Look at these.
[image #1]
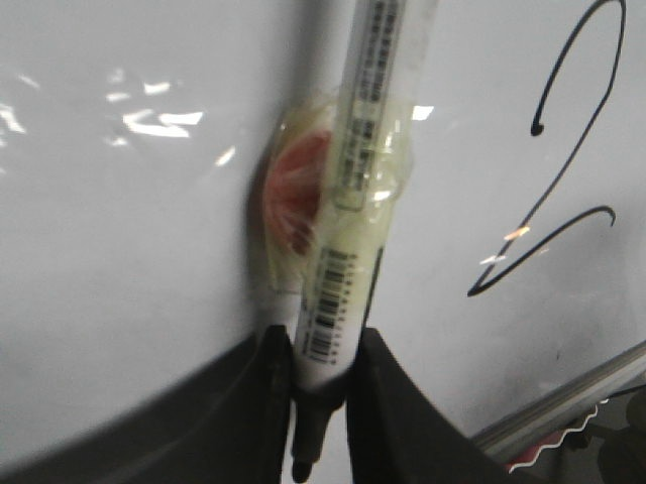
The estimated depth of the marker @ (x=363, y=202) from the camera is 9.7 centimetres.
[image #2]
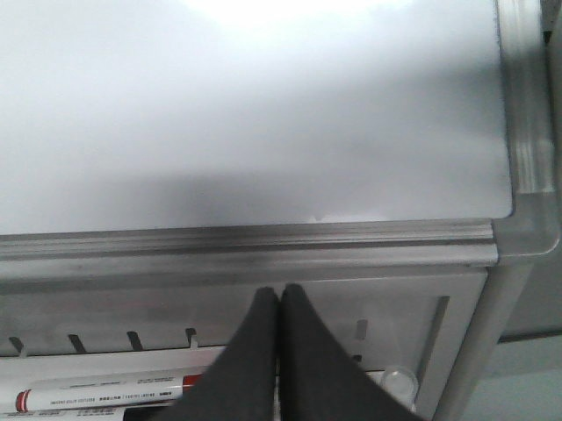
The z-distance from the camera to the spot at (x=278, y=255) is 19.6 centimetres.
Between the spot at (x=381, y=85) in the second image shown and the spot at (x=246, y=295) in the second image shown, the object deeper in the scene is the spot at (x=246, y=295) in the second image shown.
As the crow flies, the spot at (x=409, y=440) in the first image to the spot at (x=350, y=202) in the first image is 4.4 centimetres.
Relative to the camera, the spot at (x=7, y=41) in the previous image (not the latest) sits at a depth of 8.0 centimetres.
